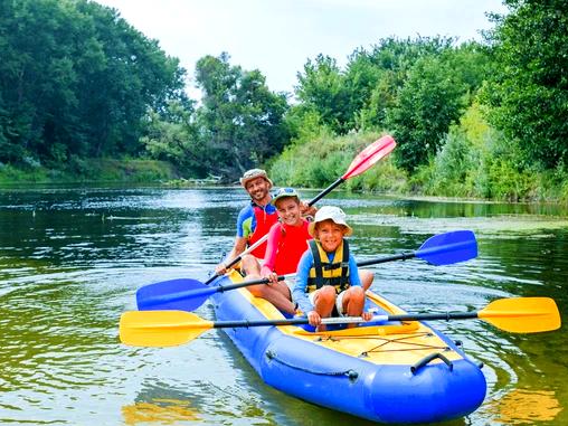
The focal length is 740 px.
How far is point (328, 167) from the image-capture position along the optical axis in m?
32.4

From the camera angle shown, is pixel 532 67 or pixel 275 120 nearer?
pixel 532 67

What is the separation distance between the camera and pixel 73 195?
2799 centimetres

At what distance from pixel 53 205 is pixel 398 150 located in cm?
1275

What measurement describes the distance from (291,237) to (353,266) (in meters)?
1.11

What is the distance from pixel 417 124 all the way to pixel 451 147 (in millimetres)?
4863

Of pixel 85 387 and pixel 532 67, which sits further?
pixel 532 67

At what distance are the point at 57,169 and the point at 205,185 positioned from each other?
1099cm

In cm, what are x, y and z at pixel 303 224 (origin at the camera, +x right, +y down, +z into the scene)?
(16, 9, 595)

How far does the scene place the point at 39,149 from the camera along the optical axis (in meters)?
49.4

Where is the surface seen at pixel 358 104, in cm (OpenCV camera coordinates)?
(491, -716, 4867)

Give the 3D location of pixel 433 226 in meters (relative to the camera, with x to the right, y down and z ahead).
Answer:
(2.77, 0.25, 13.70)

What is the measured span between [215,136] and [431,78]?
23.2 meters

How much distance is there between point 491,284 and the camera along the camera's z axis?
8320 mm

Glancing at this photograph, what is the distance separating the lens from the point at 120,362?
543 cm

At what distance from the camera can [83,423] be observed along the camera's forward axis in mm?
4207

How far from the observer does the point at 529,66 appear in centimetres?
1393

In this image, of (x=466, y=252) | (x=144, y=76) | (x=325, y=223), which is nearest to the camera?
(x=325, y=223)

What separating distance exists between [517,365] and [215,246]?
283 inches

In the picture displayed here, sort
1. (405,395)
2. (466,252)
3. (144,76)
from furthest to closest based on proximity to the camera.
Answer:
1. (144,76)
2. (466,252)
3. (405,395)

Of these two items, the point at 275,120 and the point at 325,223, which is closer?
the point at 325,223

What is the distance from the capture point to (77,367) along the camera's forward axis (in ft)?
17.4

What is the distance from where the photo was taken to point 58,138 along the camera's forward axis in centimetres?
5089
